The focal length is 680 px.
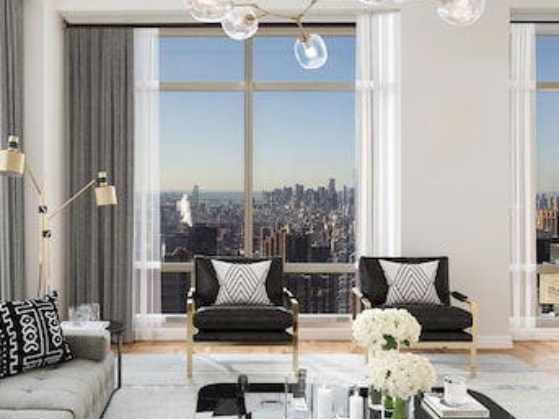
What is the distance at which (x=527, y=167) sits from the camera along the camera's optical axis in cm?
648

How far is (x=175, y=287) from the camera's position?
6.44m

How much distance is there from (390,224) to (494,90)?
1.44 metres

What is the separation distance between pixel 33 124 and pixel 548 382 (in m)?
4.38

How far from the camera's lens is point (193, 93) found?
6.42 meters

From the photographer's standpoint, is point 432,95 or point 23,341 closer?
point 23,341

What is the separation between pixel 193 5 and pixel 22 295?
307cm

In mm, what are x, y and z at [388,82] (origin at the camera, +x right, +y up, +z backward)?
(983, 1151, -6213)

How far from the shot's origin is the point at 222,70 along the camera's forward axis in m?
6.43

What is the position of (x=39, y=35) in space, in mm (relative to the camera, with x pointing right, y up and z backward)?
(-1955, 1422, -5451)

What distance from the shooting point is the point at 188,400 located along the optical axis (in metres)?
4.34

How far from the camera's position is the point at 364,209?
20.6 ft

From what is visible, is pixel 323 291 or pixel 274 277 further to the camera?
pixel 323 291

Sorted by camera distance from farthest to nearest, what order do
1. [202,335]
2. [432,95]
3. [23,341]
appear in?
[432,95] → [202,335] → [23,341]

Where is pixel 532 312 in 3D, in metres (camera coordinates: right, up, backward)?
(2.36, -0.96, -6.48)

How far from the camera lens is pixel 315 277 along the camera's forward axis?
257 inches

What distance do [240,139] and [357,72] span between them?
1.25 metres

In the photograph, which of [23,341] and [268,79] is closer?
[23,341]

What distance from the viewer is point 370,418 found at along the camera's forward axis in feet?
10.6

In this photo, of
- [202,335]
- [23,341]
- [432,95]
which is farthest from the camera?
[432,95]

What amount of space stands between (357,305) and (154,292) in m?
1.93

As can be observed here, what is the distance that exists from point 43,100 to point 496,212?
3903 millimetres

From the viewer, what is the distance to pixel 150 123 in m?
6.20
